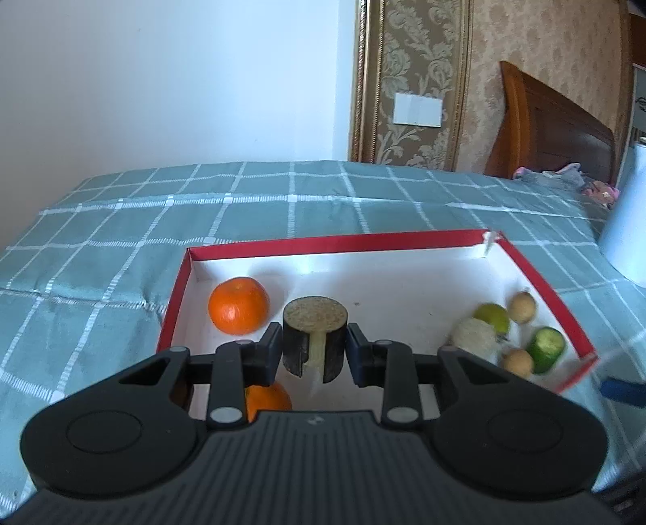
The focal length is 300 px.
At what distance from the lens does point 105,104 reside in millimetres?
542

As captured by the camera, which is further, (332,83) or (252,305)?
(332,83)

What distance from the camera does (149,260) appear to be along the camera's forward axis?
0.921ft

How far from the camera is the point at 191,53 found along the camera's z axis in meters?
0.560

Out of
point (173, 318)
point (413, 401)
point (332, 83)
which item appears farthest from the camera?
point (332, 83)

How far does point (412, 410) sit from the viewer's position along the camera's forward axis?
0.062m

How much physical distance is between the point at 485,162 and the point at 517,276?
960mm

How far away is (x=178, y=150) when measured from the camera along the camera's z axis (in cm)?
68.3

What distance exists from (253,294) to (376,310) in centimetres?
9.9

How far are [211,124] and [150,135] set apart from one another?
6.41 inches

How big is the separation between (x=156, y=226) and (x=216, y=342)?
0.212 metres

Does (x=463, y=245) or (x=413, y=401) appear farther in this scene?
(x=463, y=245)

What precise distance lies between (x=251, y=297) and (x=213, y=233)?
6.10 inches

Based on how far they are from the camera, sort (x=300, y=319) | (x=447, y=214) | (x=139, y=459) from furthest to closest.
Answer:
(x=447, y=214), (x=300, y=319), (x=139, y=459)

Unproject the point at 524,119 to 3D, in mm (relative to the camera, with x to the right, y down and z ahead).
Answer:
(753, -488, 807)

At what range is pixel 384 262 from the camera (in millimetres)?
279

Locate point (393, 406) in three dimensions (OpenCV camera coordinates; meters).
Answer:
(0.019, 0.036, 0.064)

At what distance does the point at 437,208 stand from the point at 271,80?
0.536m

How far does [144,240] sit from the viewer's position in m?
0.313

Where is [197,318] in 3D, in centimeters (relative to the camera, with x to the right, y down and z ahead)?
(-9.1, 4.9, 21.9)

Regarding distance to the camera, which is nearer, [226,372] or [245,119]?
[226,372]

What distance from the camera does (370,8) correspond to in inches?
21.18

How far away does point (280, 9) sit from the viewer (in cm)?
56.3
